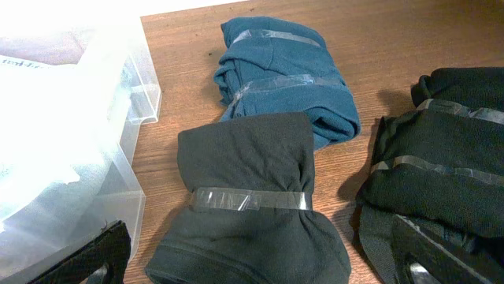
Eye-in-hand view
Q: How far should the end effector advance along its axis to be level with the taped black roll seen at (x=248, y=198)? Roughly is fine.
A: 86 millimetres
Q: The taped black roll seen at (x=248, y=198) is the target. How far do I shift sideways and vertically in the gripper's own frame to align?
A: 1 millimetre left and 49 millimetres down
